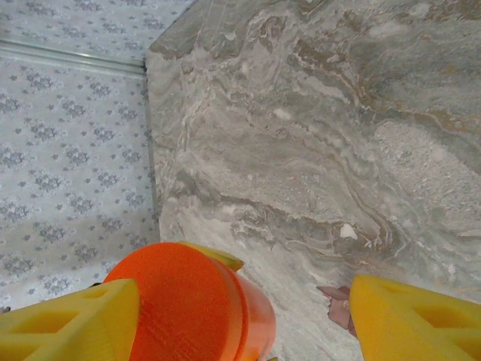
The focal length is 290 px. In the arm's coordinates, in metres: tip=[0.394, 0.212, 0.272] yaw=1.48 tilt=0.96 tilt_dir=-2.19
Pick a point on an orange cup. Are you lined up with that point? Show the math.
Orange cup: pixel (204, 313)
Spot straight below the gripper: (244, 292)
Error right in the picture ≈ -0.005 m
Error up in the picture ≈ -0.005 m
Picture right, in the arm's axes = (cos(yaw), sin(yaw)) = (cos(1.48), sin(1.48)) = (0.091, 0.996)
Picture up, in the arm's axes = (-sin(yaw), cos(yaw)) = (-0.996, 0.091)
Move = error right × picture right + error up × picture up = -0.005 × (0.091, 0.996) + (-0.005) × (-0.996, 0.091) = (0.005, -0.005) m
Goal = tip + move = (0.394, 0.212) + (0.005, -0.005) = (0.399, 0.207) m
Distance to move = √(0.005² + (-0.005)²) = 0.007 m
Lined up (within 0.02 m)? 0.007 < 0.02, so yes
